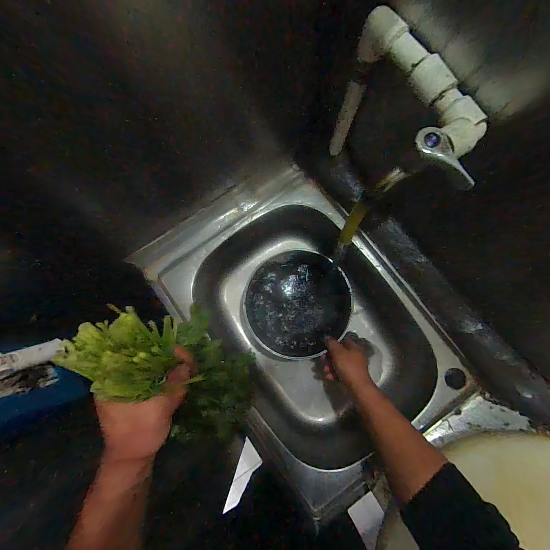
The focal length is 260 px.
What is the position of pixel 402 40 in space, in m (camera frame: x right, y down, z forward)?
(0.134, -0.247, 0.276)

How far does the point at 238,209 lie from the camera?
57.1 cm

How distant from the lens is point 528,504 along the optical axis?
39.0 centimetres

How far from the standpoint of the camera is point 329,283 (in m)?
0.69

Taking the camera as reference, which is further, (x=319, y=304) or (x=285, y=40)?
(x=319, y=304)

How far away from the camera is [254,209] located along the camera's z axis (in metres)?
0.58

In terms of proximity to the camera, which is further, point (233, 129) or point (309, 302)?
point (309, 302)

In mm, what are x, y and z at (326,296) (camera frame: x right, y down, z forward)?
(134, 55, 684)

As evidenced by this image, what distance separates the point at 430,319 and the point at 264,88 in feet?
1.80

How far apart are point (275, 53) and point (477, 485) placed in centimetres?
79.9

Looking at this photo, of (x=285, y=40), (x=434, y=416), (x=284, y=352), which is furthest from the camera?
(x=284, y=352)

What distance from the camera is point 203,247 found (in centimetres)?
56.7

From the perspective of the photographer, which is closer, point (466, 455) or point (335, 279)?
point (466, 455)

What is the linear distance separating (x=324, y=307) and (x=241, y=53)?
55.1 centimetres

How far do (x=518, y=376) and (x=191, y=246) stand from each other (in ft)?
2.16

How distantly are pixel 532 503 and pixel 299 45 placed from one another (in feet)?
2.67

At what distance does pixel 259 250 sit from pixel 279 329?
9.01 inches

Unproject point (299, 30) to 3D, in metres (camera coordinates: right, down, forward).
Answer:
(0.041, -0.407, 0.435)

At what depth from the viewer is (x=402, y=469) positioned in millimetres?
347

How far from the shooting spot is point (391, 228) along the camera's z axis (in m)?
0.54

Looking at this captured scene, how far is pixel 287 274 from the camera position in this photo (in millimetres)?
692

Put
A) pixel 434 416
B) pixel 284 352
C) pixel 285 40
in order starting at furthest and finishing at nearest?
pixel 284 352, pixel 434 416, pixel 285 40

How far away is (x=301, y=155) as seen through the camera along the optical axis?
55.0cm
